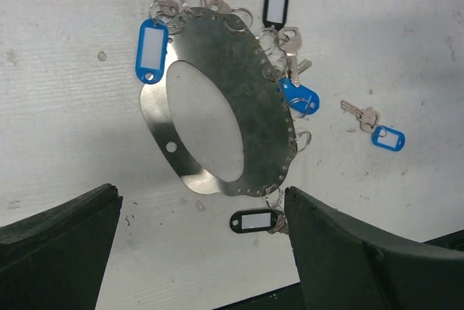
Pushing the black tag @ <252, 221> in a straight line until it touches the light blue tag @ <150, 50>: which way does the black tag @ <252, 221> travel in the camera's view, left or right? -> left
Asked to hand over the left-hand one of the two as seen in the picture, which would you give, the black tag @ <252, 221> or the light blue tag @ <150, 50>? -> the light blue tag
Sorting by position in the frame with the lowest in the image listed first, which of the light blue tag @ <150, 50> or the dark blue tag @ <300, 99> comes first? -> the dark blue tag
